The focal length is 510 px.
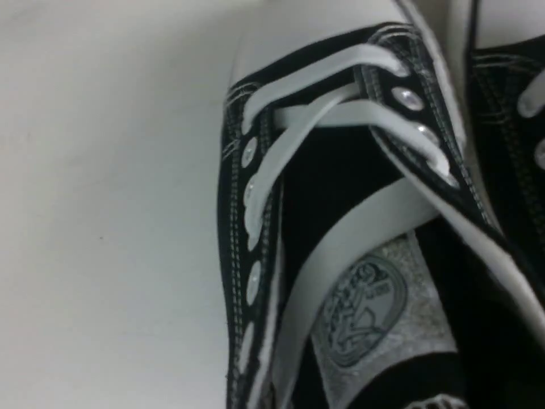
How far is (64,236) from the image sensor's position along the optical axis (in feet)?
0.813

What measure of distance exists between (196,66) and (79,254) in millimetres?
103

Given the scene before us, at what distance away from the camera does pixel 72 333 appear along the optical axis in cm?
24.4

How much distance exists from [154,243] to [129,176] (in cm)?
3.4

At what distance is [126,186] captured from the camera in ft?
0.801

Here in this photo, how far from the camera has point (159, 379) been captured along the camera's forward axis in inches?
9.27

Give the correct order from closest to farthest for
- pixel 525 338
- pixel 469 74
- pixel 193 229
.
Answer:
pixel 525 338 → pixel 469 74 → pixel 193 229

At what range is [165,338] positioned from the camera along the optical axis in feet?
0.775

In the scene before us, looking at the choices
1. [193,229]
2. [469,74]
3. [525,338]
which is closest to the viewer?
[525,338]

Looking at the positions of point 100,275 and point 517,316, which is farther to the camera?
point 100,275

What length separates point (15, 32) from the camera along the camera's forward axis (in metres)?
0.258

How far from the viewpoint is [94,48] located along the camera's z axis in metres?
0.251

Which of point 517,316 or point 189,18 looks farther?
point 189,18

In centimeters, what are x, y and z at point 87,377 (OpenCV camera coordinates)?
(-8.5, 8.0, 24.1)

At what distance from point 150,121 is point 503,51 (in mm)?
154

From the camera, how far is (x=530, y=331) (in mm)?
97

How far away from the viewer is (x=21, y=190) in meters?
0.253

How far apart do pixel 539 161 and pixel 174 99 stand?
0.158m

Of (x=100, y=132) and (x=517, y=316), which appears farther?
(x=100, y=132)

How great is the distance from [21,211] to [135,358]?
0.293ft

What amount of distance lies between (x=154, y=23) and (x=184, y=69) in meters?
0.027

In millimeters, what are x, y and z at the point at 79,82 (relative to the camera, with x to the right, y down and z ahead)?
(-91, -58, 251)

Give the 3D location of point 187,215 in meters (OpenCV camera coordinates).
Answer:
(-0.039, 0.005, 0.238)
